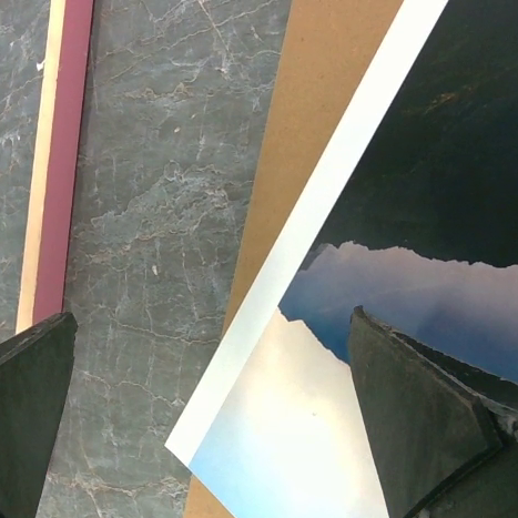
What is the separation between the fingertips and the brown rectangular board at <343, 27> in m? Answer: 0.139
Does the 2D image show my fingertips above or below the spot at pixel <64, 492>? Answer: above
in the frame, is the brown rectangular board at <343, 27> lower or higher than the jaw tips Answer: higher
